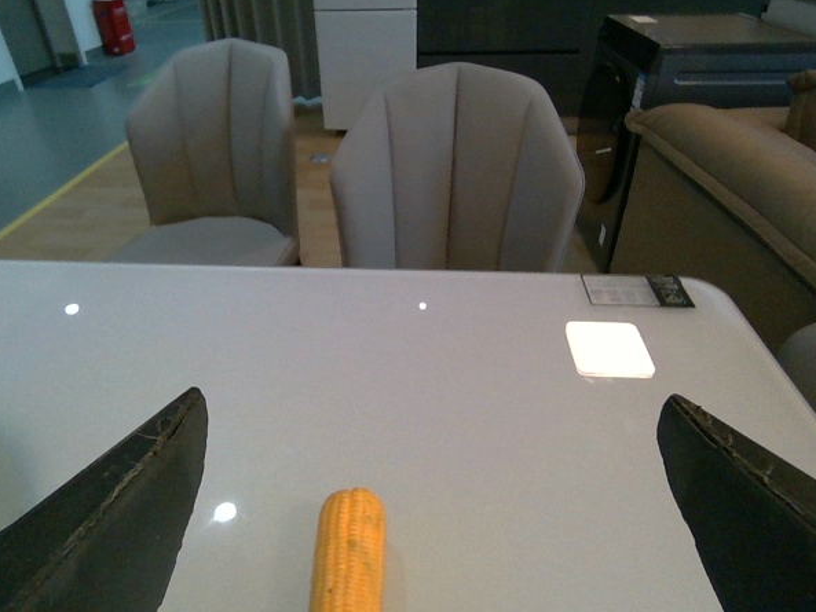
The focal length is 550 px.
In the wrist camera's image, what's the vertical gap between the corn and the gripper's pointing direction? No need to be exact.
down by 27 centimetres
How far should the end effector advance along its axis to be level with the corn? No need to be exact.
15 centimetres
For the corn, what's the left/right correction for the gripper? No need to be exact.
left by 3 centimetres
